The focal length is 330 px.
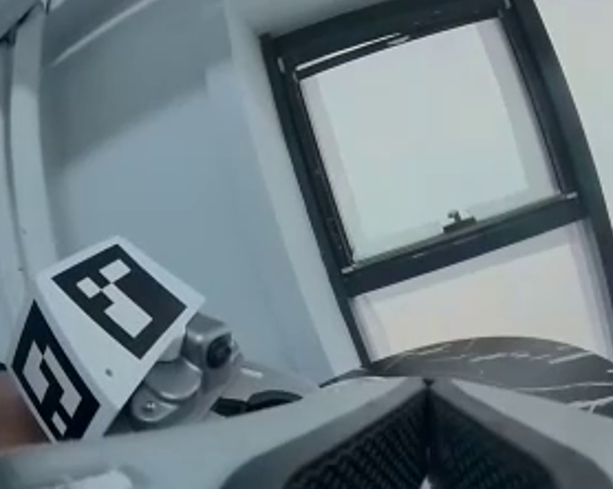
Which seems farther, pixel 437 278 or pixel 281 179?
pixel 437 278

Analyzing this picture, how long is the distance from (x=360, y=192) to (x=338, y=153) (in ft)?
0.529

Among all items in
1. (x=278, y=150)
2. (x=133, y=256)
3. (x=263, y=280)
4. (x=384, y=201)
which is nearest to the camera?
(x=133, y=256)

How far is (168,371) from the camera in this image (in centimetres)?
16.8

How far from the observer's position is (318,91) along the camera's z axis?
3.756 feet

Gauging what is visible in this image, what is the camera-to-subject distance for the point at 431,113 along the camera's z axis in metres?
1.036

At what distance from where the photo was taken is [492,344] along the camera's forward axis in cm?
64.0

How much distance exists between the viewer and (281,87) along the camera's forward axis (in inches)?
43.02

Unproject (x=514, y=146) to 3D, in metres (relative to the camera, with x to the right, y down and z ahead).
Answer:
(0.706, -0.344, 0.964)

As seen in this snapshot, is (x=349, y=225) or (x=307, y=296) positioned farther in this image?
(x=349, y=225)

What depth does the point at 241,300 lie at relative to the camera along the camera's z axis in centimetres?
91.5

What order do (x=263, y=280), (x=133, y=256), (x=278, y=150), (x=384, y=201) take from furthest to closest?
1. (x=384, y=201)
2. (x=278, y=150)
3. (x=263, y=280)
4. (x=133, y=256)

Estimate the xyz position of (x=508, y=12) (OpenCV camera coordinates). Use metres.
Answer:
(0.647, -0.828, 0.847)

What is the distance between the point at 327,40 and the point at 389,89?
0.278 m

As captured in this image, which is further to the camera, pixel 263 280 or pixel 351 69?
pixel 351 69

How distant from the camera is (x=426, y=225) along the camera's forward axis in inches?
43.07

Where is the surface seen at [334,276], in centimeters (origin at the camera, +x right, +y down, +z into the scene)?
(8.7, 10.5, 110.4)

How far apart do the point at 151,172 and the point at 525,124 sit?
1.222 metres

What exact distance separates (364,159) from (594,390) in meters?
0.964

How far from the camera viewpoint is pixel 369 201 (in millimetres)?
1145

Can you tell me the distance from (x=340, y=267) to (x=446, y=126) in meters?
0.609

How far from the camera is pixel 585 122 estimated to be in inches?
33.46

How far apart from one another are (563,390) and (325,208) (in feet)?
2.836
